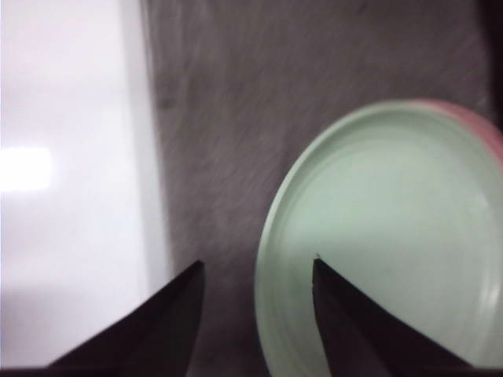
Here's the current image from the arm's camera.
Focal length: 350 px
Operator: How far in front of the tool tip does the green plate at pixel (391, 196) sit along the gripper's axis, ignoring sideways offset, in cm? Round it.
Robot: 12
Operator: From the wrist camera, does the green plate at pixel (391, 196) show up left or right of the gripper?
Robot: right
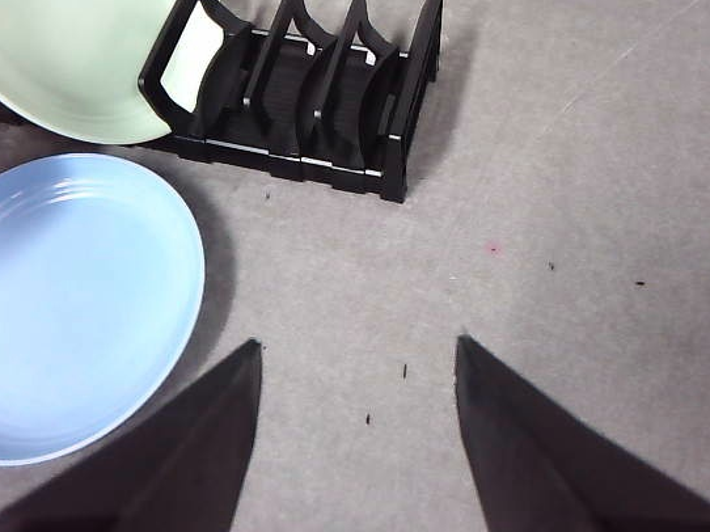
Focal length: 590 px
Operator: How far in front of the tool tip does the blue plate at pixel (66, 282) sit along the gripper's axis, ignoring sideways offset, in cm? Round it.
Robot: 24
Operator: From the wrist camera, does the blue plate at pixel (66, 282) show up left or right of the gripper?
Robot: left
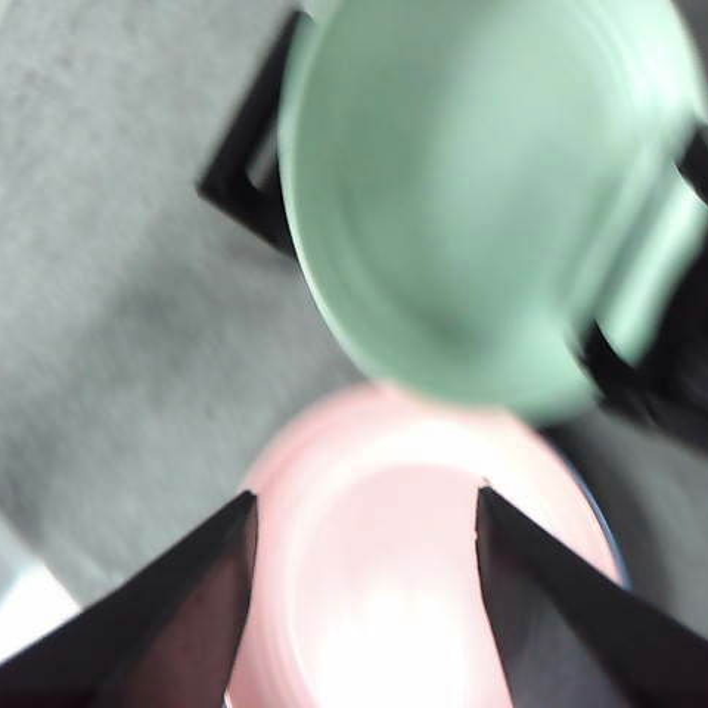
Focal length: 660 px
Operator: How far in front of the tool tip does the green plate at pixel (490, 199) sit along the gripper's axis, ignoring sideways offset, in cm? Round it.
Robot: 19
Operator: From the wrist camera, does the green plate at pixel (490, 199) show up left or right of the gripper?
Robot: right
